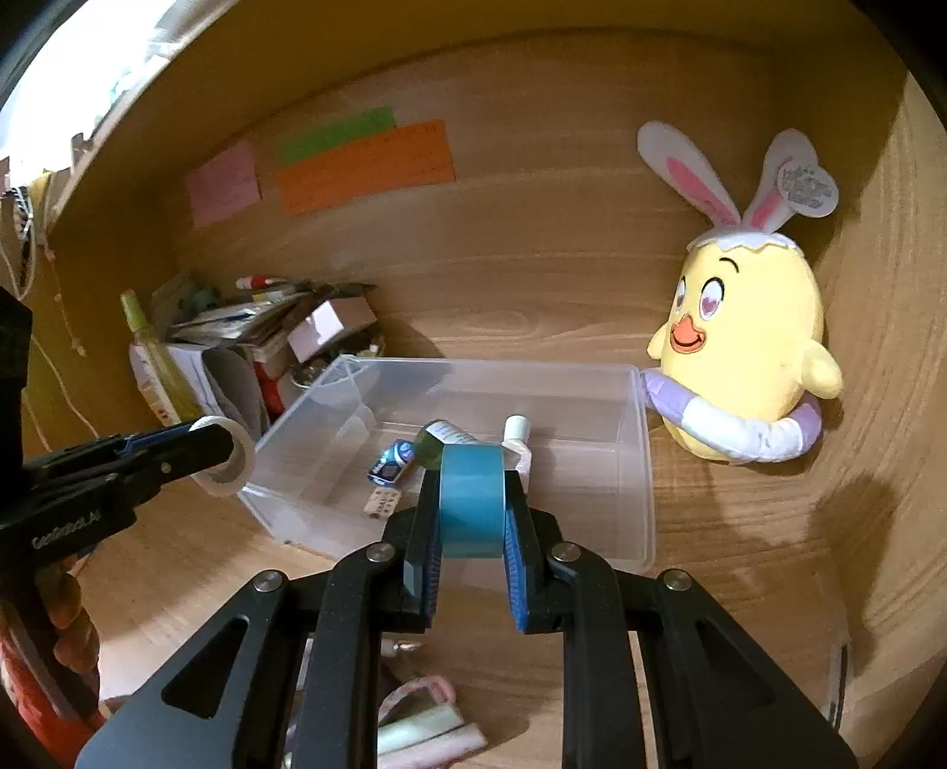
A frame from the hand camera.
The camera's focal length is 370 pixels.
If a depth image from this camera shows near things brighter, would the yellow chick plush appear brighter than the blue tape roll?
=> no
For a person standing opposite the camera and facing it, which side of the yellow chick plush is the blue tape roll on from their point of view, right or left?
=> right
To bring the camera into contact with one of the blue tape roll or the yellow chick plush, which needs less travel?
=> the blue tape roll
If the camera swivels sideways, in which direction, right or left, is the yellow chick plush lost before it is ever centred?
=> left
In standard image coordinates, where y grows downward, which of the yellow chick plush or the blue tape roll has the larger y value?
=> the blue tape roll
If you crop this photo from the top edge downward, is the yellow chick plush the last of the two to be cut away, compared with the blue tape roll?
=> no
